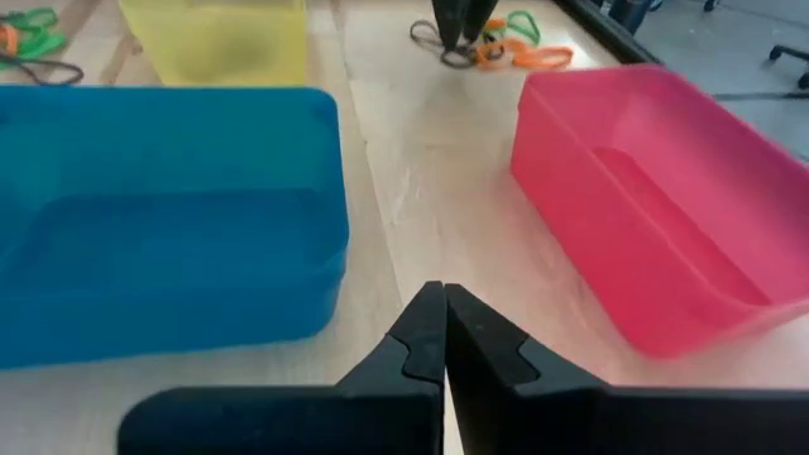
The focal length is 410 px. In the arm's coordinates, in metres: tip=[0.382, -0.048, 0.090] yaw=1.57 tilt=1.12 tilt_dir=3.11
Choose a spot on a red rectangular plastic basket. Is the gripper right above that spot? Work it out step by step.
Red rectangular plastic basket: at (666, 194)
Where the gripper would land: (415, 427)
Gap right in the image ≈ 0.193 m
Gap up in the image ≈ 0.170 m
Image right, in the arm's axes = (cos(yaw), sin(yaw)) = (cos(1.57), sin(1.57)) = (0.001, 1.000)
Image up, in the arm's axes = (-sin(yaw), cos(yaw)) = (-1.000, 0.001)
Move = gap right × image right + gap up × image up = 0.193 × (0.001, 1.000) + 0.170 × (-1.000, 0.001) = (-0.170, 0.193) m
Goal = tip + move = (0.382, -0.048) + (-0.170, 0.193) = (0.212, 0.145) m
Distance to move = √((-0.170)² + 0.193²) = 0.257 m
Lined up (within 0.02 m)? 0.257 ≥ 0.02, so no
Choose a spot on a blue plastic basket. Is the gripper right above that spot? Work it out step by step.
Blue plastic basket: at (175, 219)
Where the gripper would land: (415, 427)
Gap right in the image ≈ -0.142 m
Gap up in the image ≈ 0.110 m
Image right, in the arm's axes = (cos(yaw), sin(yaw)) = (cos(1.57), sin(1.57)) = (0.001, 1.000)
Image up, in the arm's axes = (-sin(yaw), cos(yaw)) = (-1.000, 0.001)
Move = gap right × image right + gap up × image up = -0.142 × (0.001, 1.000) + 0.110 × (-1.000, 0.001) = (-0.110, -0.142) m
Goal = tip + move = (0.382, -0.048) + (-0.110, -0.142) = (0.272, -0.190) m
Distance to move = √((-0.110)² + (-0.142)²) = 0.180 m
Lined up (within 0.02 m)? 0.180 ≥ 0.02, so no
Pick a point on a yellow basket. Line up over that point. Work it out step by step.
Yellow basket: at (218, 42)
Where the gripper would land: (415, 427)
Gap right in the image ≈ -0.148 m
Gap up in the image ≈ 0.248 m
Image right, in the arm's axes = (cos(yaw), sin(yaw)) = (cos(1.57), sin(1.57)) = (0.001, 1.000)
Image up, in the arm's axes = (-sin(yaw), cos(yaw)) = (-1.000, 0.001)
Move = gap right × image right + gap up × image up = -0.148 × (0.001, 1.000) + 0.248 × (-1.000, 0.001) = (-0.248, -0.148) m
Goal = tip + move = (0.382, -0.048) + (-0.248, -0.148) = (0.134, -0.196) m
Distance to move = √((-0.248)² + (-0.148)²) = 0.289 m
Lined up to begin with (within 0.02 m)? 0.289 ≥ 0.02, so no
